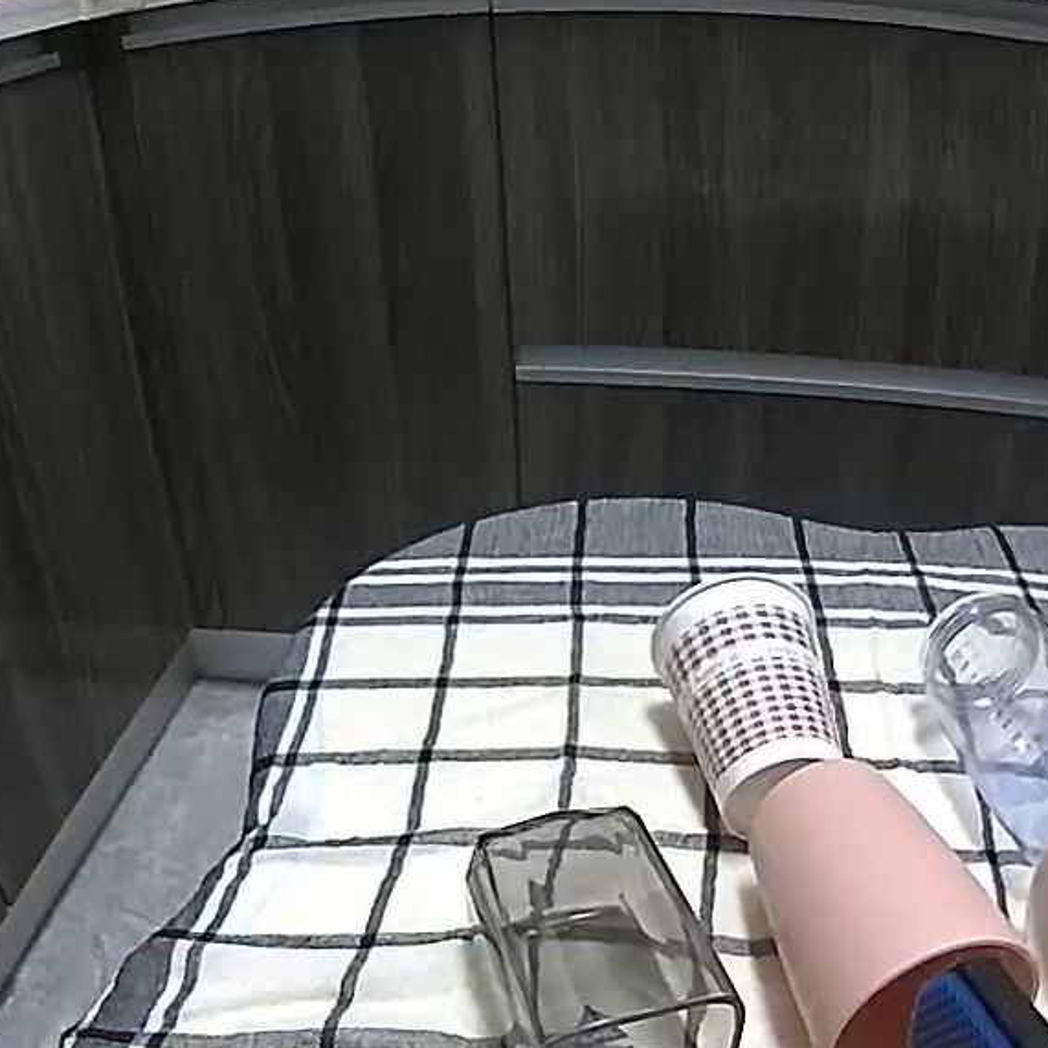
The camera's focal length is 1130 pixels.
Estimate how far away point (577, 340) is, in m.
1.001
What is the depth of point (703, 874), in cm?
41.9
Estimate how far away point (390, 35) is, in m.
0.869
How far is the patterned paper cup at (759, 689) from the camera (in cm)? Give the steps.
Real size ≈ 6.4 cm
Edges: (682, 724), (826, 659)
Size in pixels = √((826 - 682)² + (724 - 659)²) = 158 px
Depth = focal length · real size / size in pixels = 1130 · 6.4 / 158 = 45.8 cm
